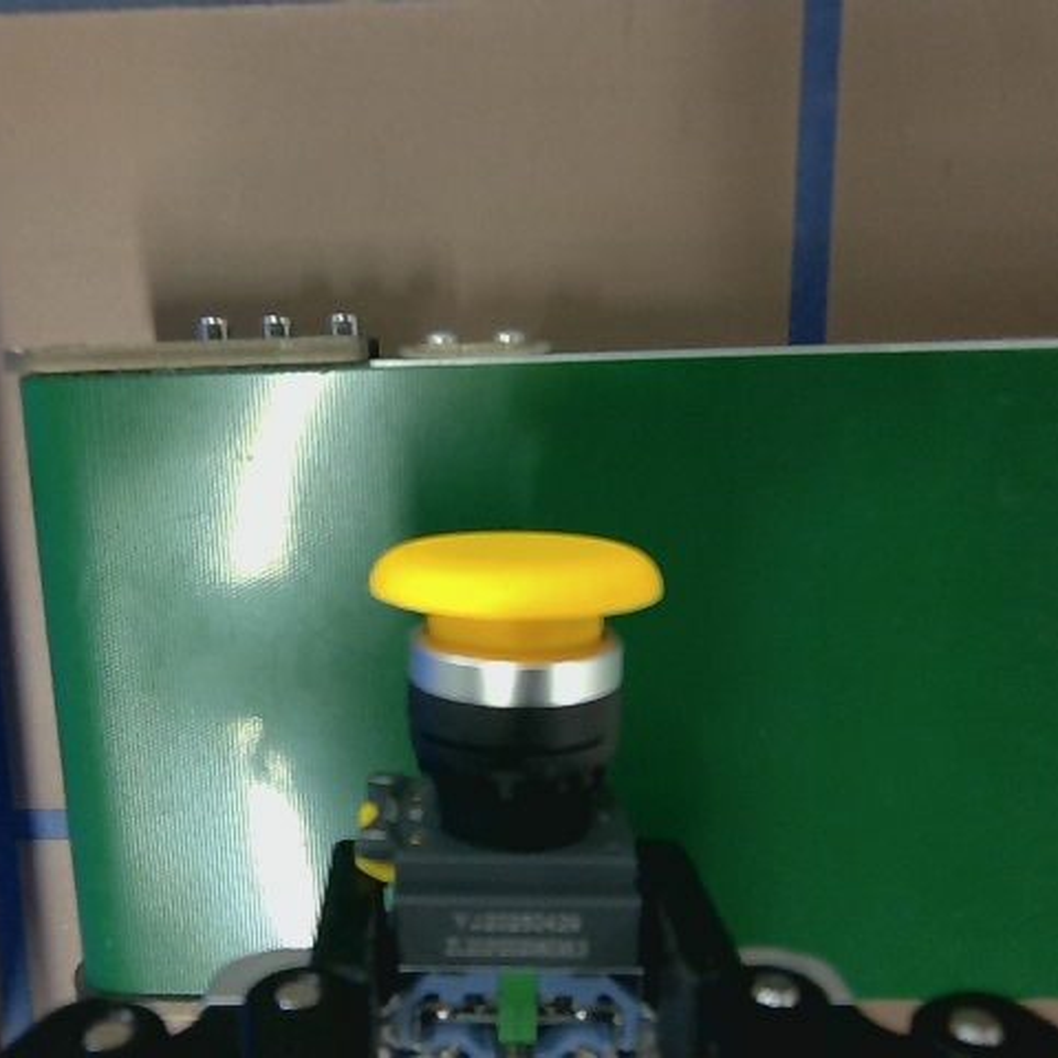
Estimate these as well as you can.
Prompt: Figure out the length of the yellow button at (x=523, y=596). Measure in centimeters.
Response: 4.0 centimetres

